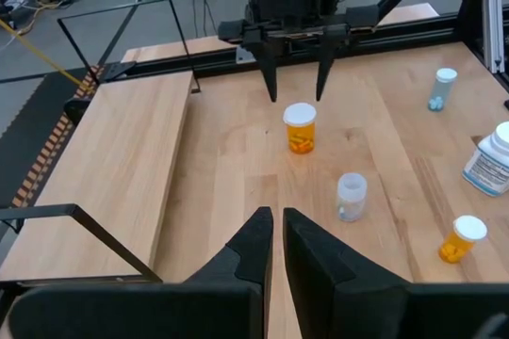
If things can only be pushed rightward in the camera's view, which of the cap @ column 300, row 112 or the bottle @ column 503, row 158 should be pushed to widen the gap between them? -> The bottle.
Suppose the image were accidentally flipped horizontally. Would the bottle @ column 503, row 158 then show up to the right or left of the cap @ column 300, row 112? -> Left.
